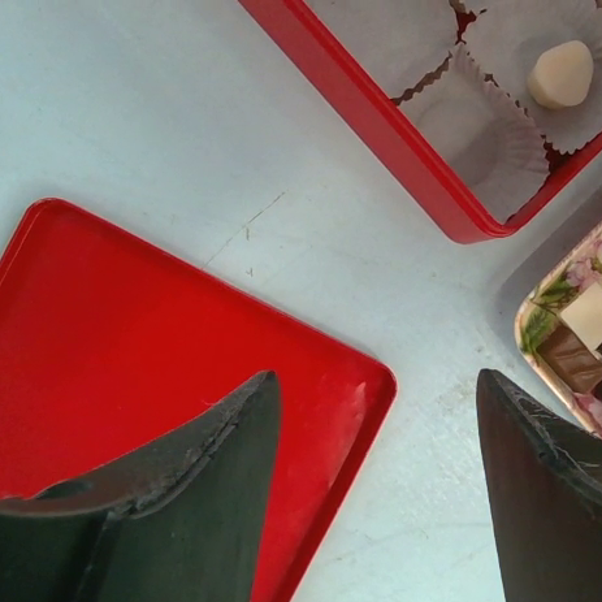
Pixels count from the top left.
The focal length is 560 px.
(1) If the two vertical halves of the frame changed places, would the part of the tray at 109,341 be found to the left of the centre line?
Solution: no
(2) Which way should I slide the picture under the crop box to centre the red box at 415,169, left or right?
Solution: left
